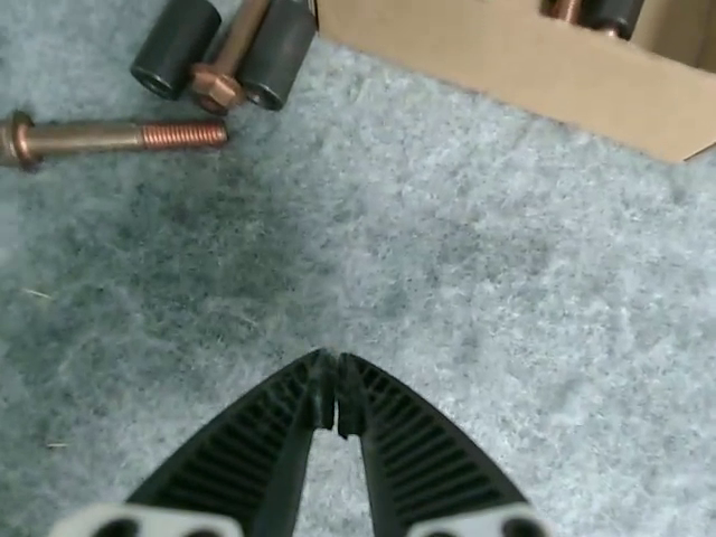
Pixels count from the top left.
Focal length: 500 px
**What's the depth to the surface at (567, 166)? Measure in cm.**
From the lens, the surface at (567, 166) is about 19.1 centimetres away.

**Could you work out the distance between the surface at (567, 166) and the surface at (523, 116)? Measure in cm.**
The Euclidean distance from the surface at (567, 166) to the surface at (523, 116) measures 2.5 centimetres.

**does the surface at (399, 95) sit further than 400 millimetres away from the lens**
No.

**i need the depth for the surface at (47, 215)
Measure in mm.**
The surface at (47, 215) lies at roughly 172 millimetres from the camera.

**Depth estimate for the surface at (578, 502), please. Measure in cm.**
The distance from the camera to the surface at (578, 502) is 16.9 centimetres.

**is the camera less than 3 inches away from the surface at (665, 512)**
No.

